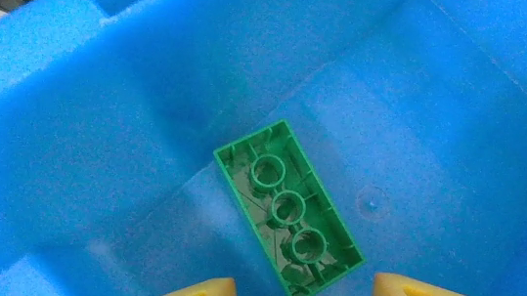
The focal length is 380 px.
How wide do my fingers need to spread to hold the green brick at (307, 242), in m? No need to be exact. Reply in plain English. The green brick at (307, 242) measures 0.03 m across.
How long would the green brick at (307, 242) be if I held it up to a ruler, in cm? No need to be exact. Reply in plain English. The length of the green brick at (307, 242) is about 6 cm.
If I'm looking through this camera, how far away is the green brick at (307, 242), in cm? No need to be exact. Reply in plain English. In camera coordinates, the green brick at (307, 242) has a depth of 15 cm.
